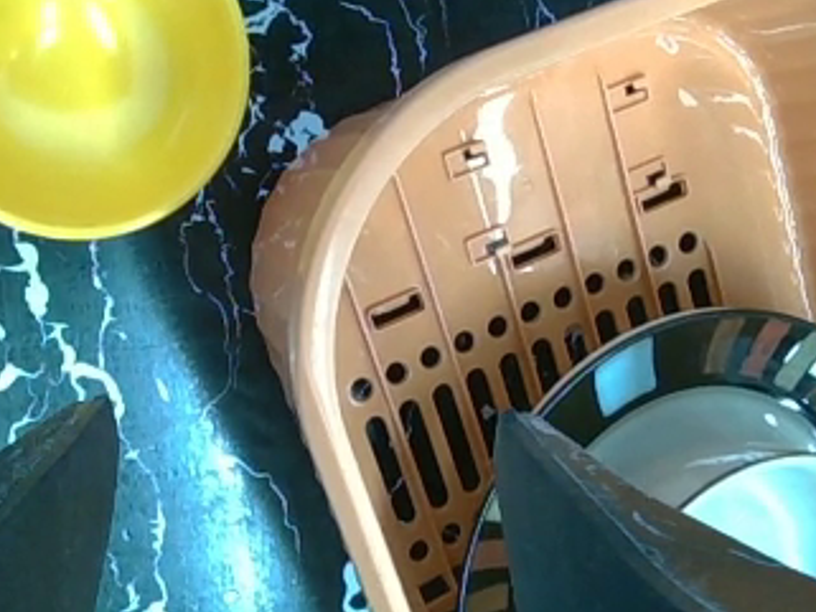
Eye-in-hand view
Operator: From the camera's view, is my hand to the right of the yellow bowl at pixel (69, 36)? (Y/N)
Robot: Y
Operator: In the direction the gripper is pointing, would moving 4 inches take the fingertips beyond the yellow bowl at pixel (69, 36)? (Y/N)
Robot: N
